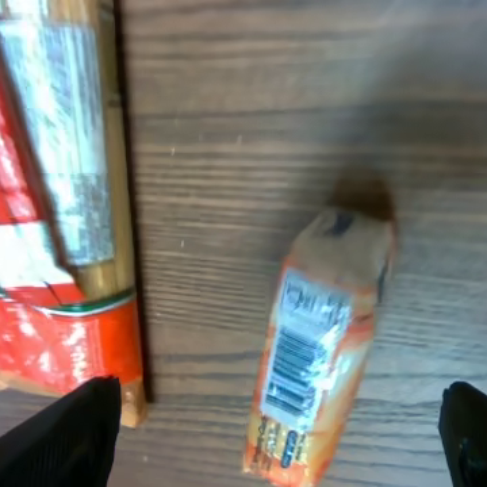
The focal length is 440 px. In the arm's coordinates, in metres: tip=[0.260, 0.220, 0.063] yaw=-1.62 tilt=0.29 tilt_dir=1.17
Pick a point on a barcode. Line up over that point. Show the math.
Barcode: at (290, 365)
Spot straight below the gripper: (303, 355)
Error right in the image ≈ -0.004 m
Error up in the image ≈ -0.005 m
Image right, in the arm's axes = (cos(yaw), sin(yaw)) = (cos(-1.62), sin(-1.62)) = (-0.049, -0.999)
Image up, in the arm's axes = (-sin(yaw), cos(yaw)) = (0.999, -0.049)
Move = error right · image right + error up · image up = -0.004 · (-0.049, -0.999) + (-0.005) · (0.999, -0.049) = (-0.005, 0.004) m
New position = tip + move = (0.260, 0.220) + (-0.005, 0.004) = (0.255, 0.224) m
Length of the move = √((-0.005)² + 0.004²) = 0.006 m
Already lined up (within 0.02 m)? 0.006 < 0.02, so yes
